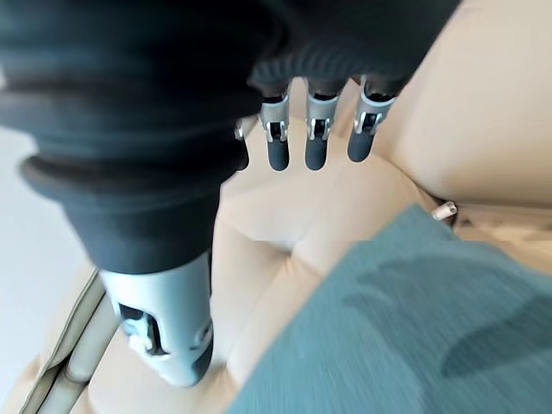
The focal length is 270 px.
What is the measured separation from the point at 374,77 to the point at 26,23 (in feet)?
0.287

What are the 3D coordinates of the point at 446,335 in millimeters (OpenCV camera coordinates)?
(109, 69, 162)

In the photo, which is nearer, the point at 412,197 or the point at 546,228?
the point at 546,228

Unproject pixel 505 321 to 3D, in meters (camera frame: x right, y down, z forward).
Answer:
(0.136, 0.056, 0.151)

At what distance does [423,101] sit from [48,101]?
1.357 feet

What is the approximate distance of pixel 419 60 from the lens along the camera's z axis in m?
0.078

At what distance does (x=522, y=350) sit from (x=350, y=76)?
0.533 ft

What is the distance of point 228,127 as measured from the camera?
0.061m

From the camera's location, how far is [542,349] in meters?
0.132

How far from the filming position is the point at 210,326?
94mm

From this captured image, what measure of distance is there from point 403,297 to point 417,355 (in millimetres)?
41

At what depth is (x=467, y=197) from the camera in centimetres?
32.3

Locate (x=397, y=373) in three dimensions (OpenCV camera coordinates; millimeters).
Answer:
(79, 91, 161)

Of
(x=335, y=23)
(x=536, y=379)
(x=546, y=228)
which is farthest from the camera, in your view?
(x=546, y=228)

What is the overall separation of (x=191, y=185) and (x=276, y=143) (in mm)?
119

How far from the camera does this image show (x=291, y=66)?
68 mm

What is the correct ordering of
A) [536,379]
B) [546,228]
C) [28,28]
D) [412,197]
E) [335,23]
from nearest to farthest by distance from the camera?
[28,28] → [335,23] → [536,379] → [546,228] → [412,197]

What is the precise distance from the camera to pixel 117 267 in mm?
65

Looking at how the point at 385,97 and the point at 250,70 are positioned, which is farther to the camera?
the point at 385,97

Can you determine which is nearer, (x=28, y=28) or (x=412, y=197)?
(x=28, y=28)

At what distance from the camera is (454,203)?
1.126ft

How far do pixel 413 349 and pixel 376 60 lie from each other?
16.4 centimetres

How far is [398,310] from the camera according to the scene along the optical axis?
0.616 ft
